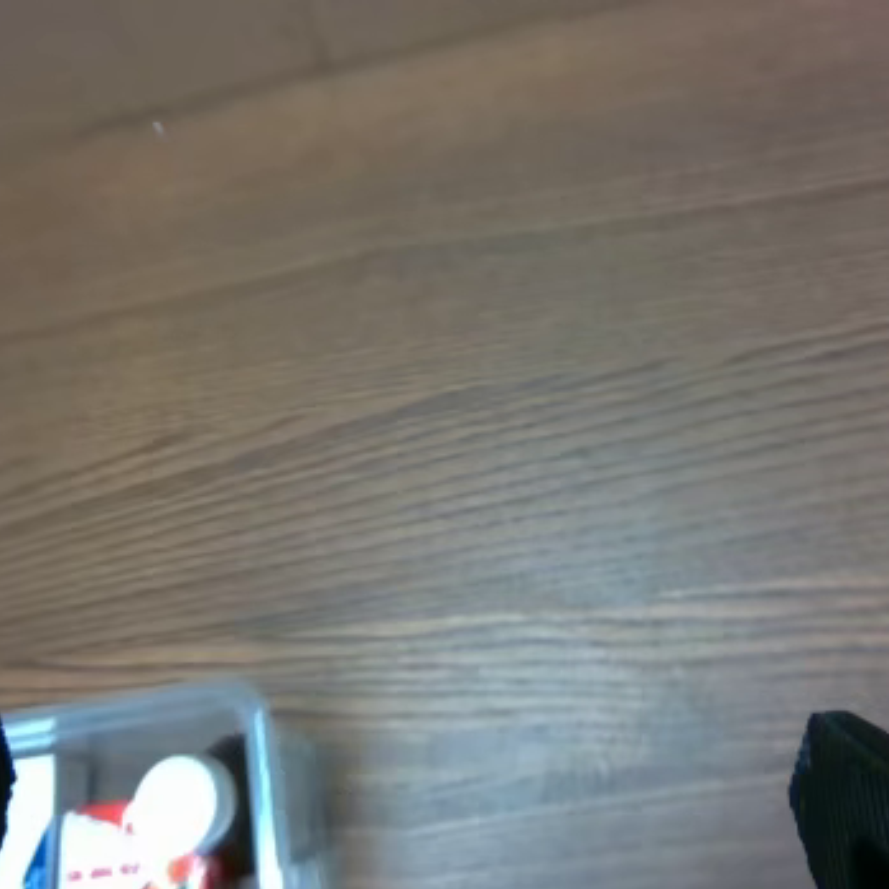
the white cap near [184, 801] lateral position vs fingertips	0.070 m left
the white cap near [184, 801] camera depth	0.276 m
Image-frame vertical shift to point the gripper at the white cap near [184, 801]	Down
